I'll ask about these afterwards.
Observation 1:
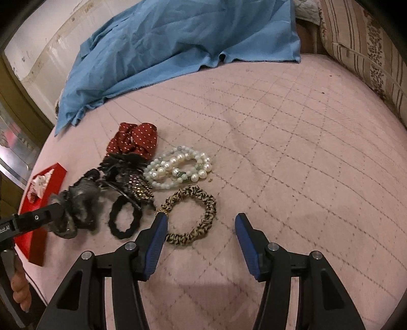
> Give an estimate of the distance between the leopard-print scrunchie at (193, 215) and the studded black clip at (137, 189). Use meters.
0.061
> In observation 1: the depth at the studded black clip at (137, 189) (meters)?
0.147
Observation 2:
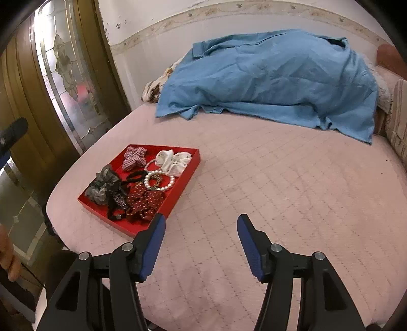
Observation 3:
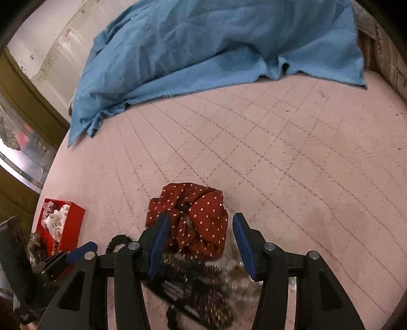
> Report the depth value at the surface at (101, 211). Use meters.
0.215
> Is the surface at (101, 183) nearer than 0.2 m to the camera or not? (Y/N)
N
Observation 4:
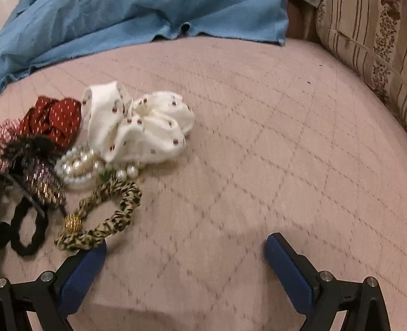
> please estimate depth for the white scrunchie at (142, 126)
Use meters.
0.113
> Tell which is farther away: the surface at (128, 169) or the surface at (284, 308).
surface at (128, 169)
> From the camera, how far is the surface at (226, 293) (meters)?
0.086
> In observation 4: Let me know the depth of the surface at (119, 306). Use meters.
0.078
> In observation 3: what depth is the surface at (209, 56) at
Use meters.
0.271
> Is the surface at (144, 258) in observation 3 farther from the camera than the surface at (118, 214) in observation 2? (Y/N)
N
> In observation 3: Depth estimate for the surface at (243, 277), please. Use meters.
0.110
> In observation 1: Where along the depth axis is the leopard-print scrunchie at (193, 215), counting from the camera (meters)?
0.142
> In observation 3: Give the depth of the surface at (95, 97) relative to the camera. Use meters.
0.372
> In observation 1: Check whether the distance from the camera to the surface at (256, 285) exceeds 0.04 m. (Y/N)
Y
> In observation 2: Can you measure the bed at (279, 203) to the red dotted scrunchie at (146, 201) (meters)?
0.245
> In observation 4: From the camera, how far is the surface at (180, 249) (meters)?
0.102
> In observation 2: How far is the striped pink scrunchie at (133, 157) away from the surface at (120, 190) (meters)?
0.139
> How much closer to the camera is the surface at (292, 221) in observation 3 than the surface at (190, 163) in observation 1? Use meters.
0.055
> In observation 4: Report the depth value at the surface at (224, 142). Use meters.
0.151
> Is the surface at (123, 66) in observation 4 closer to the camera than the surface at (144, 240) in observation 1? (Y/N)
N
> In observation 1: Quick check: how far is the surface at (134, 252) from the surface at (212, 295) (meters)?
0.077
